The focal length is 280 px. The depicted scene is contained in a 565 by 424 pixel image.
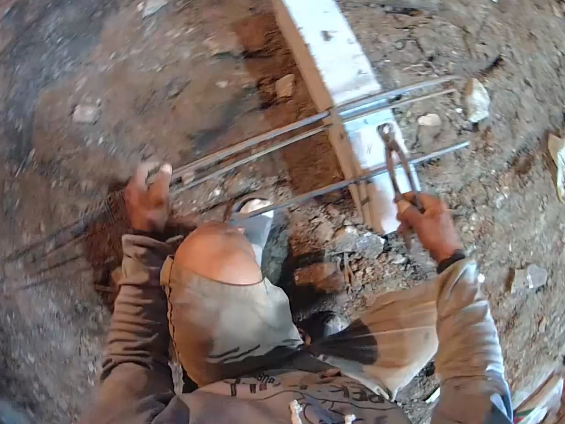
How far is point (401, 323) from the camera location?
484mm

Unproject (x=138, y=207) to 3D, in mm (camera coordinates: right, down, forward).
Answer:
(-204, -3, 361)

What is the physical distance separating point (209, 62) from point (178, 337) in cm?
69.0

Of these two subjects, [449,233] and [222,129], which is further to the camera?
[222,129]

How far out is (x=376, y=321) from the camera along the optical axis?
50.8 cm

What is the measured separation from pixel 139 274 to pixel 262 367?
229mm

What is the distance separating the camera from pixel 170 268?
0.276m

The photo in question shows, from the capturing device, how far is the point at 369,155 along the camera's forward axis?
480mm

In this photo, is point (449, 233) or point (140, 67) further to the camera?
point (140, 67)

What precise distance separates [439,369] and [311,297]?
1.397 feet

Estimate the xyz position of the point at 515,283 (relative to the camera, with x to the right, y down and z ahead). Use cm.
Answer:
(80.0, 26.4, 69.5)

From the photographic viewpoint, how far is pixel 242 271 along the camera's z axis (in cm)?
27.5

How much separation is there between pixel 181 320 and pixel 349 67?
497 millimetres

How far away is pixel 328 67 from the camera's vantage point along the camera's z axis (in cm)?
47.3

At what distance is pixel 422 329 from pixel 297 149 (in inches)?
20.04

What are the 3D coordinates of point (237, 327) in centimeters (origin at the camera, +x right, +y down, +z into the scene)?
(-4.8, 12.3, 27.9)

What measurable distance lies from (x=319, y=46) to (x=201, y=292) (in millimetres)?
472

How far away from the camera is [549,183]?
0.658 m

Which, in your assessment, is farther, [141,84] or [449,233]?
[141,84]

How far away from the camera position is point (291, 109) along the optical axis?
67.4cm

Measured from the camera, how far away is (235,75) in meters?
0.689
